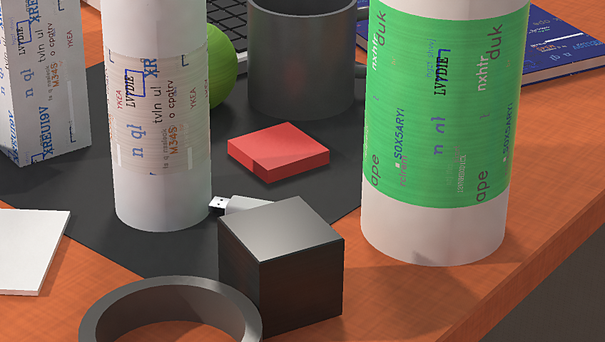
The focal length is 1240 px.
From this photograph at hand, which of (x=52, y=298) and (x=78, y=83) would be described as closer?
(x=52, y=298)

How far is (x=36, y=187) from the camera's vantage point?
2.605 feet

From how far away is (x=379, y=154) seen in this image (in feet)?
2.322

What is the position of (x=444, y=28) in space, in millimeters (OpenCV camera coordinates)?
(74, -75, 649)

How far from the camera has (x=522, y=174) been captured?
81.8 centimetres

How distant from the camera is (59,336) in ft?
2.170

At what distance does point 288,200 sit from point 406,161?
0.070 meters

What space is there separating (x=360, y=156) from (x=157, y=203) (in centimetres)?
16.0

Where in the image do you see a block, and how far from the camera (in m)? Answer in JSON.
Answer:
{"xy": [283, 263], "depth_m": 0.641}

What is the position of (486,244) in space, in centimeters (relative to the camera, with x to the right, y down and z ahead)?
(10.8, 4.3, 72.8)

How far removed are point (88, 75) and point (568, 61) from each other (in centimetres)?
36.5

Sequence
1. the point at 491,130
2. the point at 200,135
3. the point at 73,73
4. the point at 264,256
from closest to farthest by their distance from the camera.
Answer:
the point at 264,256
the point at 491,130
the point at 200,135
the point at 73,73

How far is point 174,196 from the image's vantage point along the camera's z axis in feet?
2.427

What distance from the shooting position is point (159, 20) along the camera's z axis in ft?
2.238

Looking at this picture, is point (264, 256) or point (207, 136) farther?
point (207, 136)

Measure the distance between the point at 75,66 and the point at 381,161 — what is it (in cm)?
22.6

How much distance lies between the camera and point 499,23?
2.145 ft

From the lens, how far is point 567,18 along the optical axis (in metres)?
1.050
